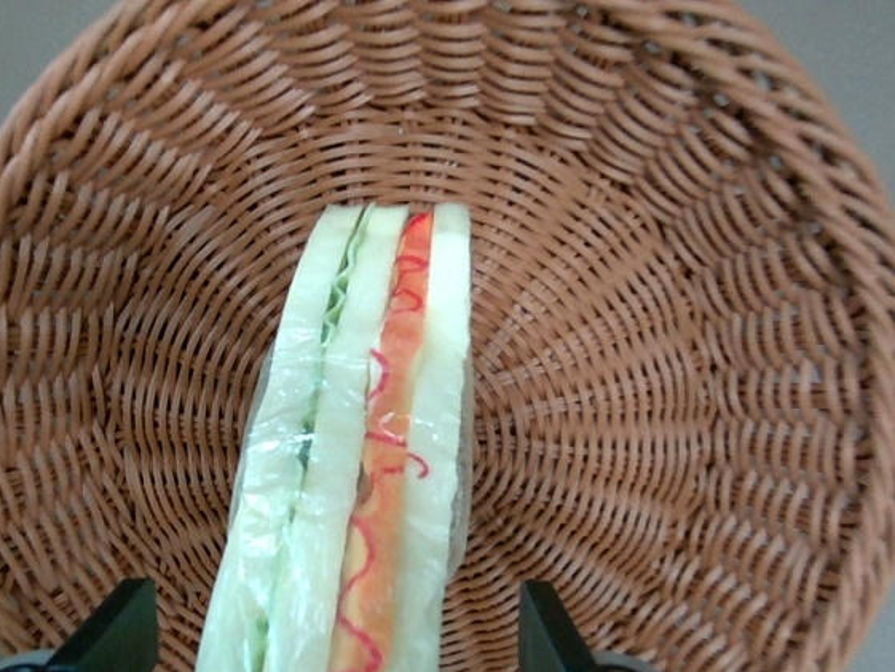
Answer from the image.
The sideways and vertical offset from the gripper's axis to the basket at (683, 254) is 11.1 cm to the right and 9.0 cm up.
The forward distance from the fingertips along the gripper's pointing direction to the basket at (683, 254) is 5.8 cm.
